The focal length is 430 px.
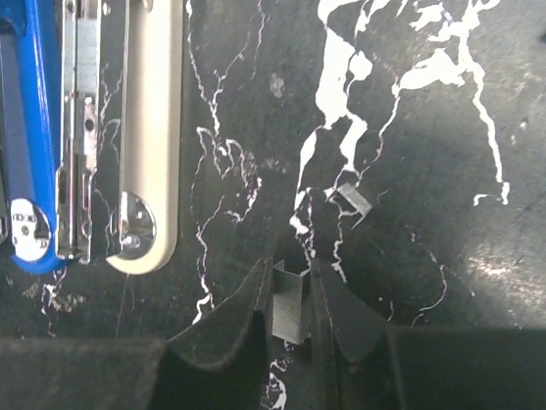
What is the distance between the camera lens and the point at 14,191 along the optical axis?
7.16 inches

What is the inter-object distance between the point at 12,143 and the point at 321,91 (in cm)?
12.9

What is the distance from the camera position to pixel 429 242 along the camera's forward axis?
0.141m

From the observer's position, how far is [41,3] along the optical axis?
6.96 inches

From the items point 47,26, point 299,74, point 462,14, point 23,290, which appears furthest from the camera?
point 23,290

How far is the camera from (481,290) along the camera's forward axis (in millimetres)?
137

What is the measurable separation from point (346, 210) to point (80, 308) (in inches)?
5.32

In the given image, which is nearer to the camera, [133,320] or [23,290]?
[133,320]

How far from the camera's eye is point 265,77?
15.3cm

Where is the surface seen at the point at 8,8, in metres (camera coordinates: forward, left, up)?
(0.171, 0.103, 0.077)

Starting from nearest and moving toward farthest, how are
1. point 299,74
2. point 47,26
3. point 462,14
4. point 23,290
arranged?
point 462,14, point 299,74, point 47,26, point 23,290

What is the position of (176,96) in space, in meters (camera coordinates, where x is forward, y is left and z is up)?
(0.163, 0.036, 0.041)

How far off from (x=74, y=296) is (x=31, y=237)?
0.113ft

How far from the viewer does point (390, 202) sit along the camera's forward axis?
0.144m

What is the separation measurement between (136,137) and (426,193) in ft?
0.350

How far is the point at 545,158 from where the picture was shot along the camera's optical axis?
4.89 inches

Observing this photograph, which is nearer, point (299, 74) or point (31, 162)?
point (299, 74)

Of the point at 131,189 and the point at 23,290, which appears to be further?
the point at 23,290

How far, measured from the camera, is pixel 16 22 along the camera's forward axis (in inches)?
6.85

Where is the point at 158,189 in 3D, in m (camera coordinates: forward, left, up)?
(0.167, 0.044, 0.006)

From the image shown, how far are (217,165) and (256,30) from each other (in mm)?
51

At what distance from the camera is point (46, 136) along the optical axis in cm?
18.5

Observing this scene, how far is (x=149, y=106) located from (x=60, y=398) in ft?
0.448
